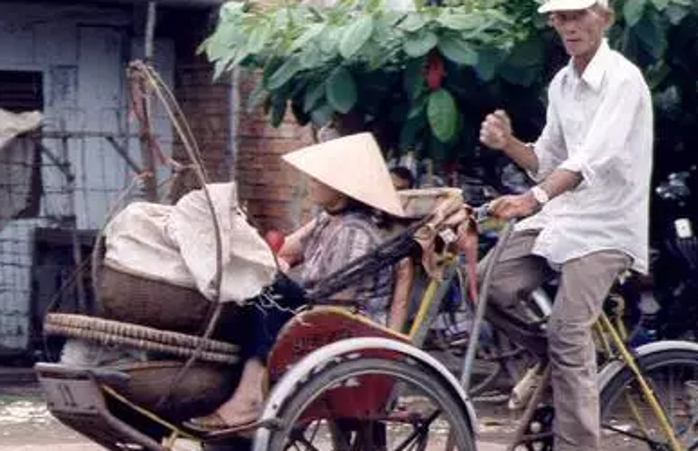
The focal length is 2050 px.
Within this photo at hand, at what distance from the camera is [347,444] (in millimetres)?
6800

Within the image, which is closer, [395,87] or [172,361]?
[172,361]

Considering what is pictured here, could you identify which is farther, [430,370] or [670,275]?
[670,275]

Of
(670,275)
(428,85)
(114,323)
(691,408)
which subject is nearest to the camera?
(114,323)

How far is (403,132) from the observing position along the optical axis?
36.5ft

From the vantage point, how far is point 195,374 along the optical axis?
259 inches

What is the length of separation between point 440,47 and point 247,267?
13.9 ft

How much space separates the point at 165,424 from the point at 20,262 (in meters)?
7.07

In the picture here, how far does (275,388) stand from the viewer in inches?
256

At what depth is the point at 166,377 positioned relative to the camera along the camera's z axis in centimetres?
651

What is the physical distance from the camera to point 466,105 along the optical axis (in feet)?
36.2

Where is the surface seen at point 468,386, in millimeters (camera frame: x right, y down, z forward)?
(421, 572, 7252)

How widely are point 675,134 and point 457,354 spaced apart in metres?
4.48

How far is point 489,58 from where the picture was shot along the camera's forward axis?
1064 centimetres

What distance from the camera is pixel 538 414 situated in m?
7.33

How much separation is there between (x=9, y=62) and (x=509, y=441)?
7.30m

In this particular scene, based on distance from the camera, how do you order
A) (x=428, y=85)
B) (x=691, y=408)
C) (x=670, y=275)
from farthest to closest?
1. (x=670, y=275)
2. (x=428, y=85)
3. (x=691, y=408)

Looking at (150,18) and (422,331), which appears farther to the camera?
(150,18)

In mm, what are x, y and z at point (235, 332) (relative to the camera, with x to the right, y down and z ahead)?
(-372, 352, 6726)

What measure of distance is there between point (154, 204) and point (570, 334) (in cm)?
151

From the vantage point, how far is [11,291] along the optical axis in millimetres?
13390

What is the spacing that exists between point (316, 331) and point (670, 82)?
482cm

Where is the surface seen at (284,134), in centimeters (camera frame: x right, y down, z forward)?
(-44, -61, 1378)
